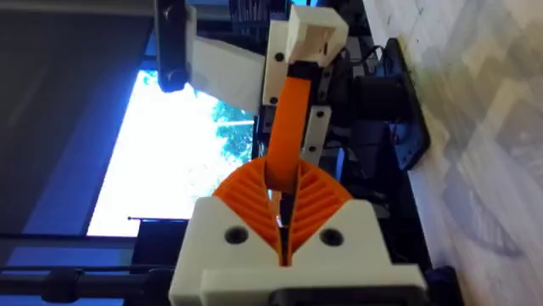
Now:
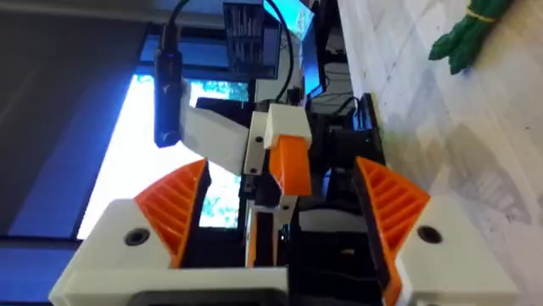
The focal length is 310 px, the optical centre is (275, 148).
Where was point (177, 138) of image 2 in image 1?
[184, 79]
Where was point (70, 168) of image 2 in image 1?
[80, 166]
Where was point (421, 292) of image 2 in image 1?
out of view
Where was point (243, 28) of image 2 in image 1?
[249, 12]
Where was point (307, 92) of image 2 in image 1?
hidden
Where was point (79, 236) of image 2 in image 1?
[89, 233]
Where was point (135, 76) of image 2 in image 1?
[140, 74]
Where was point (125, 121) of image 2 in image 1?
[132, 118]
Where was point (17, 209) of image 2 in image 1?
[28, 208]
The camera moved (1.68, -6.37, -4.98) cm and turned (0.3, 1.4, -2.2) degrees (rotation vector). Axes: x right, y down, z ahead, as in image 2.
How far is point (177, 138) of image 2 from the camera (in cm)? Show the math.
Match in image 1: (184, 79)
Lens distortion: small
With the camera's turn undone = (184, 79) rotated by (-0.3, -1.4, 2.2) degrees = (179, 77)
Shift in y = 77 − 138 = -61 px
Pixels from centre = 77 − 148 = -71 px
Depth = (focal length × move down − pixels from centre × move ahead) / shift = (310 × (-6.37) − (-71) × (-4.98)) / (-61) = (-1974.7 − 353.58) / (-61) = -2328.28 / (-61) = 38.2 cm
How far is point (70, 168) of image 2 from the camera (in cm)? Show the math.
Match in image 1: (80, 166)
Lens distortion: small
With the camera's turn undone = (80, 166) rotated by (-0.3, -1.4, 2.2) degrees = (69, 160)
Shift in y = 160 − 168 = -8 px, too small to triangulate
Estimated depth ≈ 237.8 cm
